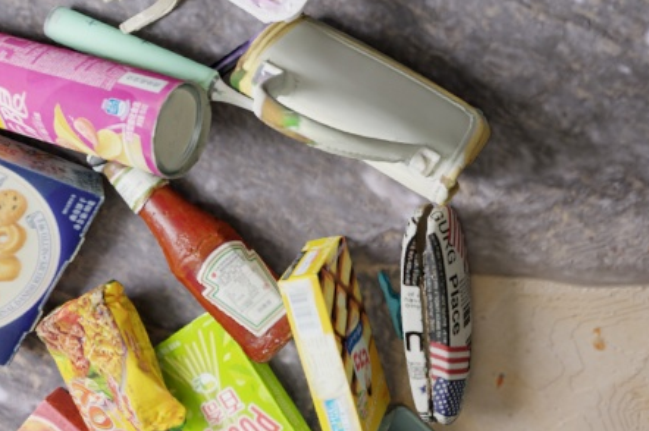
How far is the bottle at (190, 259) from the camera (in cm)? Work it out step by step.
Opposite edges: (93, 156), (276, 353)
Physical size ≈ 20.2 cm
Size in the image = √((276 - 93)² + (353 - 156)²) = 269 px
Focal length ≈ 1350 px
Distance from the camera = focal length · physical size / size in the image = 1350 · 20.2 / 269 = 101.4 cm
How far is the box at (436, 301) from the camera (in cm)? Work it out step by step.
Opposite edges: (437, 204), (437, 423)
Physical size ≈ 15.7 cm
Size in the image = 423 - 204 = 219 px
Distance from the camera = focal length · physical size / size in the image = 1350 · 15.7 / 219 = 96.8 cm
